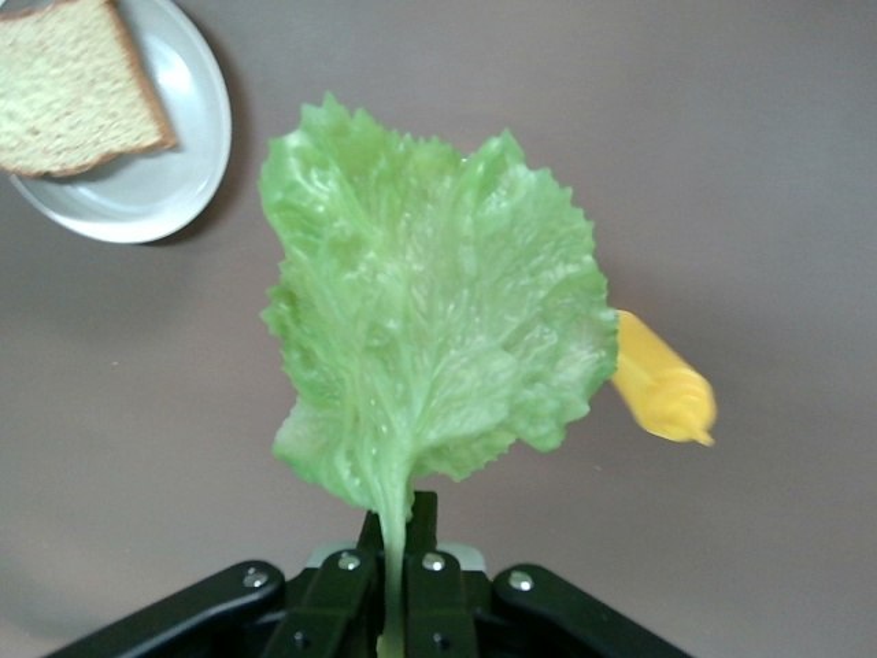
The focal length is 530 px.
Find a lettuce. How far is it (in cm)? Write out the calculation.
Pixel: (443, 321)
Edges: (267, 161), (546, 450)
Apparent size = sqrt((546 - 267)^2 + (450 - 161)^2) = 402 px
Actual size ≈ 10.8 cm
Depth = focal length * actual size / apparent size = 530 * 10.8 / 402 = 14.2 cm
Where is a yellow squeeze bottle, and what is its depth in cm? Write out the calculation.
Pixel: (668, 398)
Edges: (633, 413), (682, 359)
Apparent size = sqrt((682 - 633)^2 + (413 - 359)^2) = 73 px
Actual size ≈ 4.6 cm
Depth = focal length * actual size / apparent size = 530 * 4.6 / 73 = 33.4 cm
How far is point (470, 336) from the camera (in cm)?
13.8
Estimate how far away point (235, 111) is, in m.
0.43
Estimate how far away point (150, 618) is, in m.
0.10
